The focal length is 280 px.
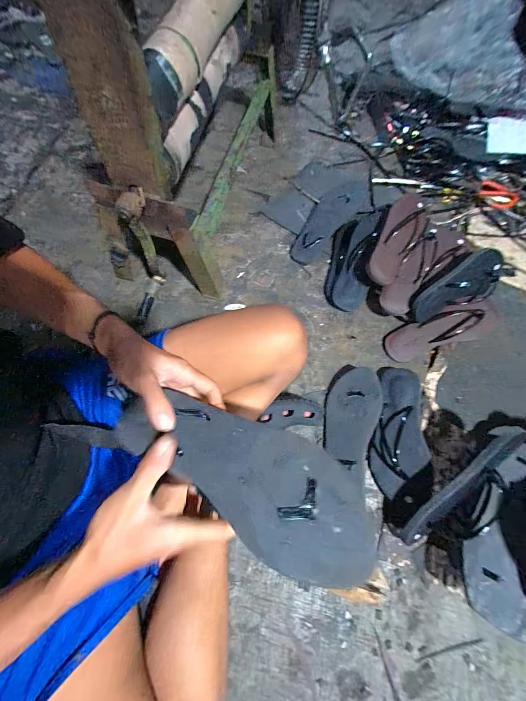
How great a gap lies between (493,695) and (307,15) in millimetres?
1361

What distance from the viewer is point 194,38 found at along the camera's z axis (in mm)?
522

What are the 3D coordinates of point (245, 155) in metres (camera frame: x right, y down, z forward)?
(-0.053, -0.610, 0.865)

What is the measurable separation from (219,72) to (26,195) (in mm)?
625

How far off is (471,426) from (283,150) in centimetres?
91.3

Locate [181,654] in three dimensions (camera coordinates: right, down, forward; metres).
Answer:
(-0.094, 0.350, 0.328)

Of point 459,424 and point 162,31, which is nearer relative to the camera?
point 162,31

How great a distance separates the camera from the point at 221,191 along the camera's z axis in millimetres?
574

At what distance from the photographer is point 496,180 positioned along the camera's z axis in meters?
0.776

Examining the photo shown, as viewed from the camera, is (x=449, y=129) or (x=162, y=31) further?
(x=449, y=129)

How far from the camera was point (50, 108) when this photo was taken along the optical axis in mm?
881

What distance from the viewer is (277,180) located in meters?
0.824

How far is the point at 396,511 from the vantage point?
50.7 centimetres

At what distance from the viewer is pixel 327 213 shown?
71.0 cm

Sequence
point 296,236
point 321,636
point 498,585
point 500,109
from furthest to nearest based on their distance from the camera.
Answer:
1. point 500,109
2. point 296,236
3. point 321,636
4. point 498,585

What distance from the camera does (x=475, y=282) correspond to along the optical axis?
616mm

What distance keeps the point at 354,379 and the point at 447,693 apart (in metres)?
0.502

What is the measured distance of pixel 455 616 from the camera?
47.3cm

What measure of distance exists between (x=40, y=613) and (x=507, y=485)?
2.045 feet

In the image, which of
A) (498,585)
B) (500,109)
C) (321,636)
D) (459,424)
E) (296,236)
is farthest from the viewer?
(500,109)

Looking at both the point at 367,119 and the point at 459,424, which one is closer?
the point at 459,424

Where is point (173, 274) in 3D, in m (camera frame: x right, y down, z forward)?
(-0.220, -0.187, 0.685)

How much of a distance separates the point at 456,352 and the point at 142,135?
2.279 ft
